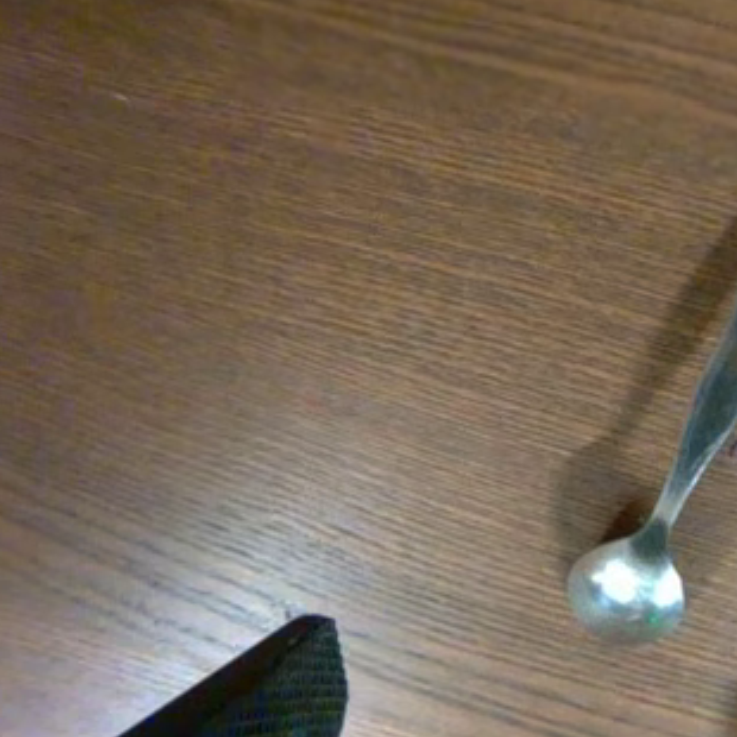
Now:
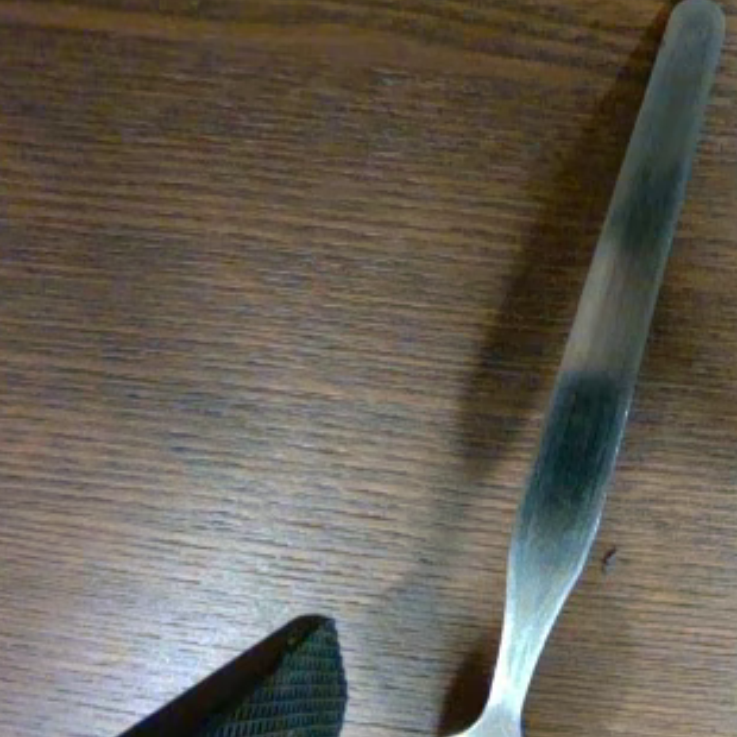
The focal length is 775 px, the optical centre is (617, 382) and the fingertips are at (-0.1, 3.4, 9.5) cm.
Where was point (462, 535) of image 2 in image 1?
[643, 415]
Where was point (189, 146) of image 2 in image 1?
[540, 141]
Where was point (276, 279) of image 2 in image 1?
[569, 226]
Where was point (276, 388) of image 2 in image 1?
[548, 296]
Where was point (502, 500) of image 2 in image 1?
[676, 393]
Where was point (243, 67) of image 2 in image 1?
[585, 102]
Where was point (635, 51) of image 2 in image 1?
out of view
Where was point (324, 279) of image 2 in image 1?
[597, 230]
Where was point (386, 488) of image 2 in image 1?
[600, 373]
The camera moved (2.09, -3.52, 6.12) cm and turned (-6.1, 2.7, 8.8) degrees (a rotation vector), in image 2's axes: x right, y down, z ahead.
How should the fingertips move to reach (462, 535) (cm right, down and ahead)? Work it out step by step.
In image 1: (643, 415)
Lens distortion: small
With the camera's turn undone = (643, 415) rotated by (6.1, -2.7, -8.8) degrees = (605, 331)
Parallax in y = 331 - 535 = -204 px
Pixels from centre = 331 - 382 = -51 px
Depth = (focal length * move down - pixels from centre * move ahead) / parallax = (775 * (-3.52) - (-51) * 6.12) / (-204) = (-2728 - (-312.12)) / (-204) = -2415.88 / (-204) = 11.8 cm
Right of the camera = (x - centre x) * depth / focal length = (462 - 617) * 11.8 / 775 = -2.4 cm
Down from the camera = (y - centre y) * depth / focal length = (535 - 382) * 11.8 / 775 = 2.3 cm
Offset = (right, down, depth) - fingertips = (-2.4, 2.3, 11.8) - (-0.1, 3.4, 9.5) = (-2.3, -1.1, 2.3) cm
Between the fingers? no
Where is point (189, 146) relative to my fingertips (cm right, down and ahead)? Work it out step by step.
In image 1: (540, 141)
Lens distortion: small
With the camera's turn undone = (540, 141) rotated by (6.1, -2.7, -8.8) degrees = (455, 64)
Parallax in x = 455 - 189 = 266 px
Pixels from centre = 455 - 617 = -162 px
Depth = (focal length * move right - pixels from centre * move ahead) / parallax = (775 * 2.09 - (-162) * 6.12) / 266 = (1619.75 - (-991.44)) / 266 = 2611.19 / 266 = 9.8 cm
Right of the camera = (x - centre x) * depth / focal length = (189 - 617) * 9.8 / 775 = -5.4 cm
Down from the camera = (y - centre y) * depth / focal length = (146 - 382) * 9.8 / 775 = -3.0 cm
Offset = (right, down, depth) - fingertips = (-5.4, -3.0, 9.8) - (-0.1, 3.4, 9.5) = (-5.3, -6.4, 0.3) cm
Between the fingers? no
